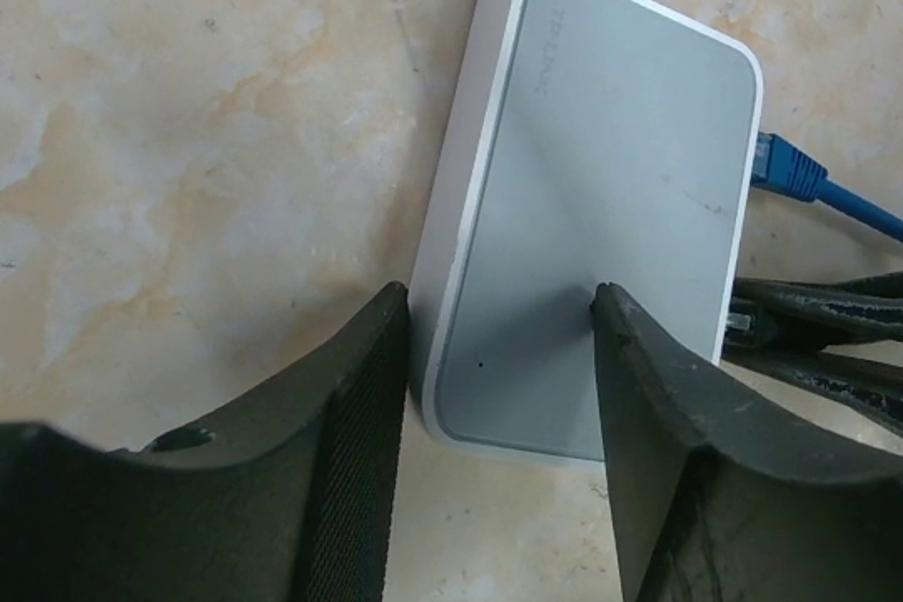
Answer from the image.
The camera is 151 millimetres above the table.
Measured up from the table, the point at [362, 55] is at 0 millimetres.
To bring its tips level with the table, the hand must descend 17 millimetres.
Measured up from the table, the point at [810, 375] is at 28 millimetres.
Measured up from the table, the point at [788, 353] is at 21 millimetres.
